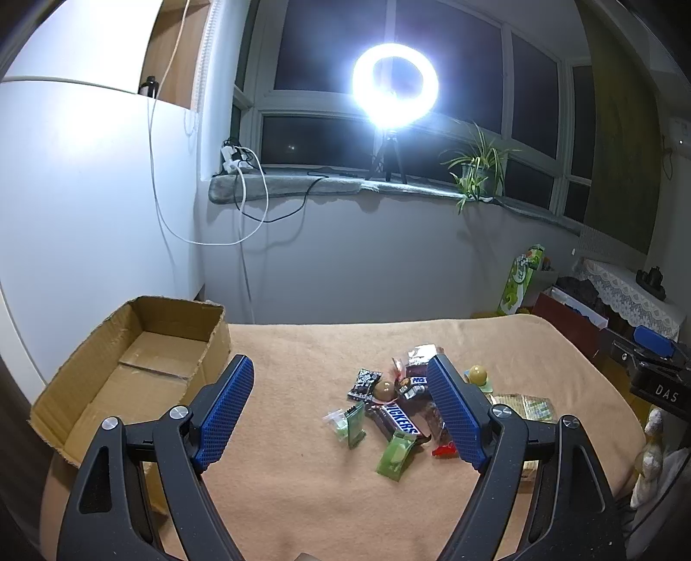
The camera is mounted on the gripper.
Looking at this photo, what's the depth of the green packet at pixel (397, 452)? In centimeters, please. Roughly is fine. approx. 20 centimeters
Is the spot at (251, 230) at less than 57 centimeters from the camera? Reply YES or NO. NO
Is it the case that the spot at (246, 134) lies farther from the camera than the round ball sweet at pixel (477, 374)? Reply YES or NO. YES
For this image, is the spot at (129, 277) less than 80 centimeters away from the camera? Reply YES or NO. YES
Please tell me the depth of the small green sachet at pixel (354, 424) as seen from the camera. In centimeters, please. Roughly is fine. approx. 22 centimeters
What's the depth of the spot at (197, 345) in this frame? In centimeters, please. Roughly is fine. approx. 33 centimeters
Looking at this photo, what's the depth of the spot at (542, 323)? In centimeters, please. Roughly is fine. approx. 44 centimeters
depth of the spot at (409, 451)
In centimeters, please. Roughly is fine. approx. 20 centimeters
